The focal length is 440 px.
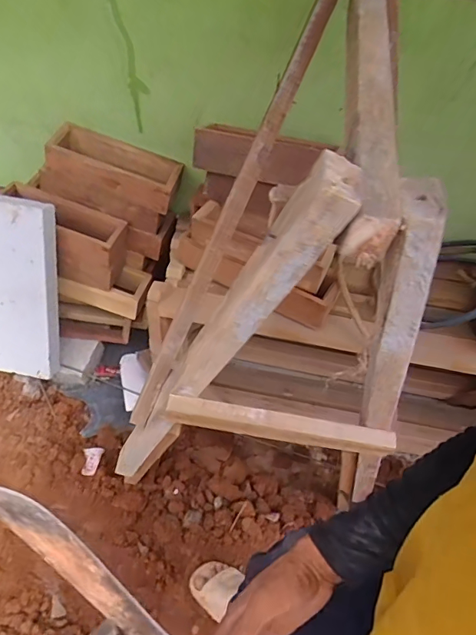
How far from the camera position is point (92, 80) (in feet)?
4.32

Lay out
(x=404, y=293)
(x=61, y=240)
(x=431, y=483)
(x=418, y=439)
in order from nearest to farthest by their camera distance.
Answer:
(x=431, y=483) < (x=404, y=293) < (x=61, y=240) < (x=418, y=439)

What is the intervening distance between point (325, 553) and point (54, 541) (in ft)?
0.92

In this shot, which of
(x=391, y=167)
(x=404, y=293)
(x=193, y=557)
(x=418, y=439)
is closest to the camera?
(x=391, y=167)

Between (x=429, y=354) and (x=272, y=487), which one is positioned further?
(x=272, y=487)

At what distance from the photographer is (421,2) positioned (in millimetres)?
994

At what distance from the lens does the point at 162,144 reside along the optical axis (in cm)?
146.5

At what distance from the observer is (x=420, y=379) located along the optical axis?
72.35 inches

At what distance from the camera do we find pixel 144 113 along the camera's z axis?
4.501 ft

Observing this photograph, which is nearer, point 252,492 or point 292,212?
point 292,212

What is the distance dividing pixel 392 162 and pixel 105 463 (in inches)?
52.14

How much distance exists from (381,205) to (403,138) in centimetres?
87.3

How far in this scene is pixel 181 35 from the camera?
1.14m

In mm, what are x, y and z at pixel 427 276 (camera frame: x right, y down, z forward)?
(227, -49, 530)

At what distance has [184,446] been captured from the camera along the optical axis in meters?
1.58

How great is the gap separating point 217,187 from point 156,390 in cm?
68.3

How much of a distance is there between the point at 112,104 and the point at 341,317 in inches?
38.61

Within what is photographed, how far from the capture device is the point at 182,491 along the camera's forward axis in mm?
1431

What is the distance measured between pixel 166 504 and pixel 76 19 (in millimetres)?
1397

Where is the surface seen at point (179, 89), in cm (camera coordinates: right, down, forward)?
(-17.2, -66.6, 129.6)

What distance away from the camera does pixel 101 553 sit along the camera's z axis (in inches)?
49.26

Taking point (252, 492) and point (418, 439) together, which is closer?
point (252, 492)

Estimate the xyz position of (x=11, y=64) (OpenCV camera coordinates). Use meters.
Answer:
(-0.676, -0.756, 1.323)
